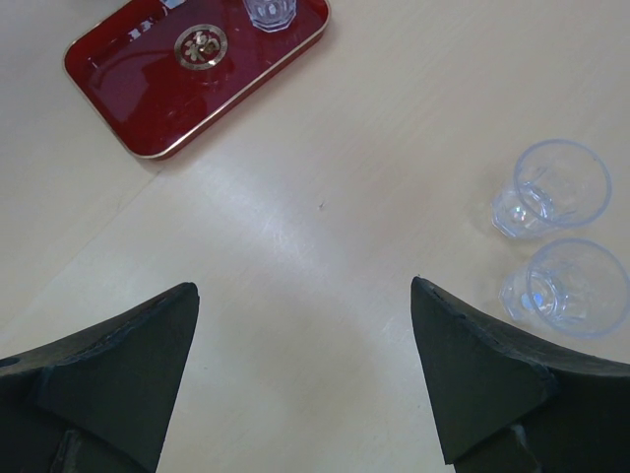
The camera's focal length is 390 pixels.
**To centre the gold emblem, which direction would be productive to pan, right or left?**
Left.

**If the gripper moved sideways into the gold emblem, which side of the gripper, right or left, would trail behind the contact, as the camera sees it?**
Right.

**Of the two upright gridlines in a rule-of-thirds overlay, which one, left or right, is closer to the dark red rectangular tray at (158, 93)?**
Left.

